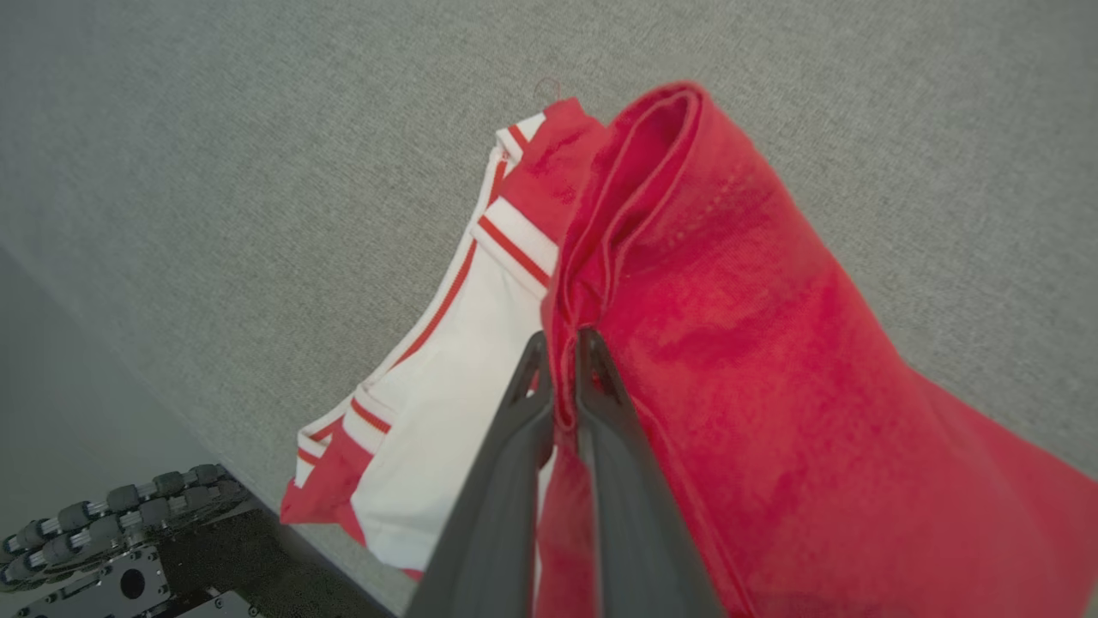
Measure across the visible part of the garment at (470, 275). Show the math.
Real size ~ 17.4 cm
Edges: (347, 531), (552, 106)
Size in the image = sqrt((552 - 347)**2 + (531 - 106)**2) = 472 px
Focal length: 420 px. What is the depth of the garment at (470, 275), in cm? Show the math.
Distance from the camera = focal length * real size / size in the image = 420 * 17.4 / 472 = 15.5 cm
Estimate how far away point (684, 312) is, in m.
0.132
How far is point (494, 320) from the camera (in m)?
0.146
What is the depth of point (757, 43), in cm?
16.8
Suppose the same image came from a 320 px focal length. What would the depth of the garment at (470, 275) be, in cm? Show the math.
Distance from the camera = focal length * real size / size in the image = 320 * 17.4 / 472 = 11.8 cm
